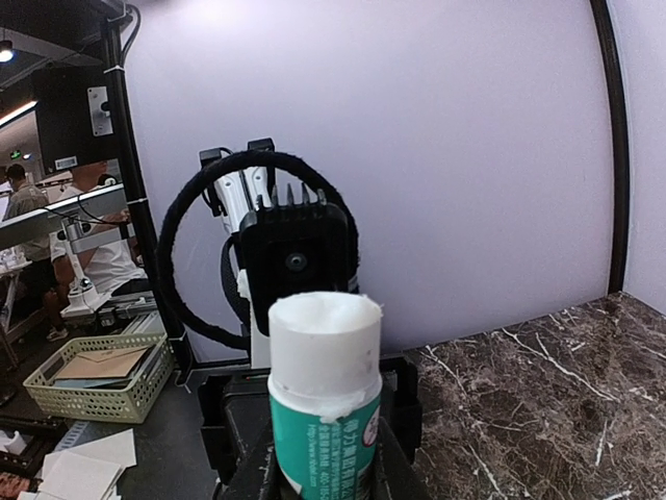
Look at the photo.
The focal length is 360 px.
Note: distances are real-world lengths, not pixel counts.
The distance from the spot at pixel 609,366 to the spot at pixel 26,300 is 4041 millimeters.
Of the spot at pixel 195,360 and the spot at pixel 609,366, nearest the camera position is the spot at pixel 609,366.
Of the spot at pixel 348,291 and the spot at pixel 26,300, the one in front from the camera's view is the spot at pixel 348,291.
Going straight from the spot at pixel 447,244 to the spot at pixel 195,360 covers 560 millimeters.
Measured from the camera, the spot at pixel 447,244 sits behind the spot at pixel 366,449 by 579 millimeters.
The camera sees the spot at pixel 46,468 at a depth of 386 millimeters.
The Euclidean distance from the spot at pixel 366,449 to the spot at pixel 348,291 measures 68 millimeters.
